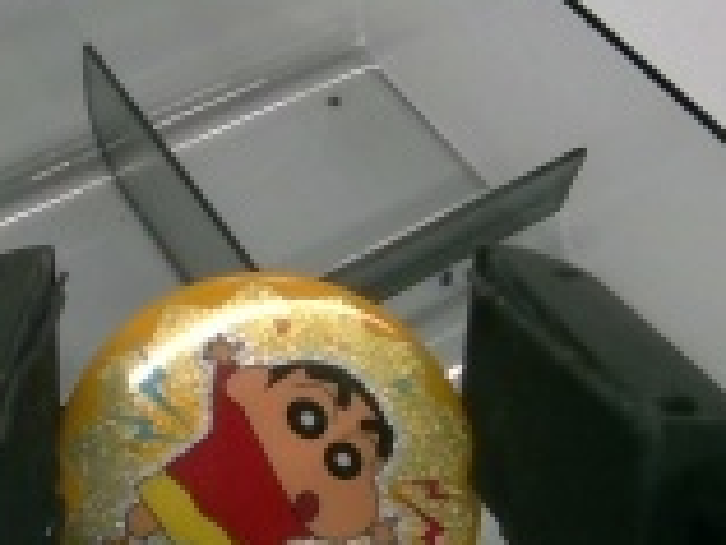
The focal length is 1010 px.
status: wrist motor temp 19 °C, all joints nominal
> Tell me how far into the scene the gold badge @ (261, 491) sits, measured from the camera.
~8.9 cm
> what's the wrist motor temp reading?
The wrist motor temp is 19 °C.
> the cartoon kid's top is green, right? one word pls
Red
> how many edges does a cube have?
A cube has 12 edges.
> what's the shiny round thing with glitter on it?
It looks like a round badge with a cartoon character printed on it.
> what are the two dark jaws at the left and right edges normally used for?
Gripping and holding objects
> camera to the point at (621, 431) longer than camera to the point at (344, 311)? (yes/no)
No
